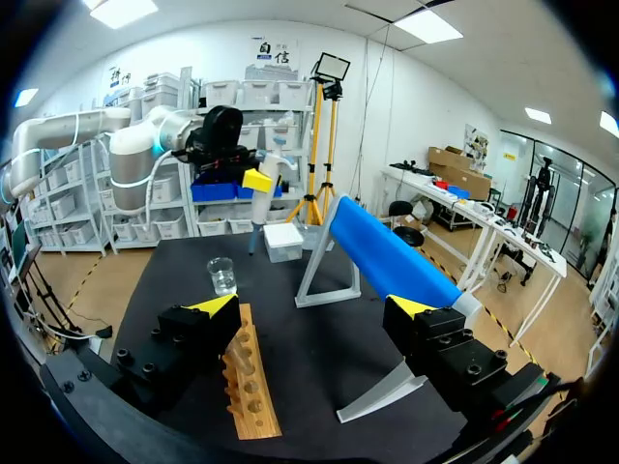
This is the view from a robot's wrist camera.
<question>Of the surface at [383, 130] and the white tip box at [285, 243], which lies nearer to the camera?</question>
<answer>white tip box at [285, 243]</answer>
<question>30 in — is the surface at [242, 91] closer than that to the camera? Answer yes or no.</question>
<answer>No.</answer>
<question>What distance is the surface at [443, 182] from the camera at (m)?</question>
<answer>1.800</answer>
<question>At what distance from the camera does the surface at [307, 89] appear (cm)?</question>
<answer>151.5</answer>
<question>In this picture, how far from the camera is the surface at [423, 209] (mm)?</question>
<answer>2482</answer>
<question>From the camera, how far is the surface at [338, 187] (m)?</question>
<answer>2.619</answer>
